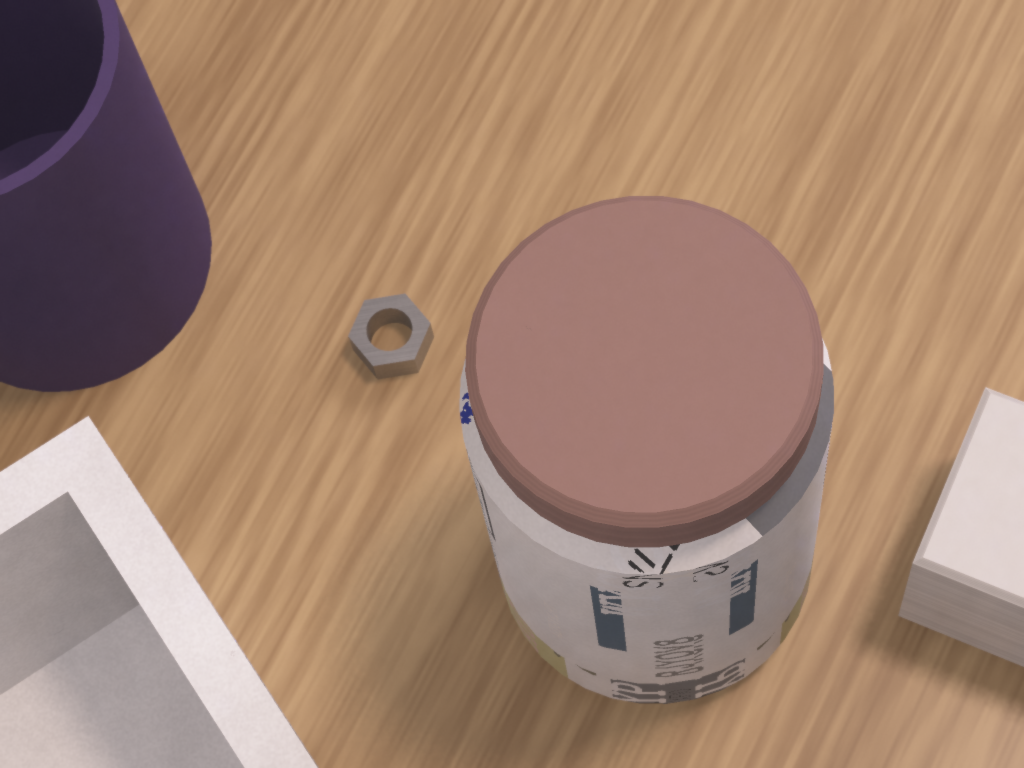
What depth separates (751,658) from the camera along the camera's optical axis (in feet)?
1.638

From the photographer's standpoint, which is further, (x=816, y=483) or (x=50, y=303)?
(x=50, y=303)

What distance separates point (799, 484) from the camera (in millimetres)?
426

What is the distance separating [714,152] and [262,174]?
10.5cm

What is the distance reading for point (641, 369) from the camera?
0.416 metres

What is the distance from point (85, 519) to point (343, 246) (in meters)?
0.110

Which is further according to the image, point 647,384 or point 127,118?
point 127,118

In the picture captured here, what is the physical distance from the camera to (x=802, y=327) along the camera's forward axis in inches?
16.41

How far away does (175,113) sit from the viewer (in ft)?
1.888

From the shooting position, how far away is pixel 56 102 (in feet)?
1.832

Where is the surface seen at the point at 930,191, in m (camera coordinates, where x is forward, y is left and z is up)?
(0.554, -0.095, 0.044)

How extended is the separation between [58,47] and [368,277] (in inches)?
3.37

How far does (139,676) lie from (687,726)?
0.117 metres

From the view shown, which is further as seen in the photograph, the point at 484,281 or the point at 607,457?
the point at 484,281

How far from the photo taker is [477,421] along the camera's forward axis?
1.368ft

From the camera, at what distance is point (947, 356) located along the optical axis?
539 millimetres

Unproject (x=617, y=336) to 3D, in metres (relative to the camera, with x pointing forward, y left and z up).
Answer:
(0.419, -0.018, 0.008)
